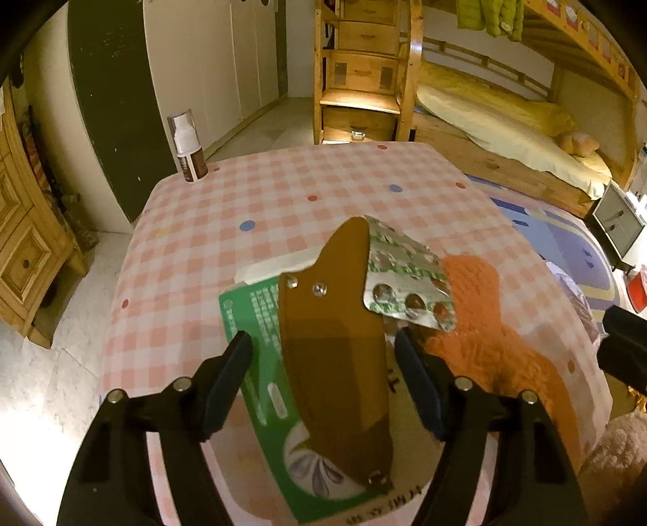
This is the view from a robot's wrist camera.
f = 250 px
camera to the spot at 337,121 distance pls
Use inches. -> 47.0
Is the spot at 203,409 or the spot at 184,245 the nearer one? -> spot at 203,409
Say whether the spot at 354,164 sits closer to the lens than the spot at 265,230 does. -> No.
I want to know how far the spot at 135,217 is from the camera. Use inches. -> 31.5
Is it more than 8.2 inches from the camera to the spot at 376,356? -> No.
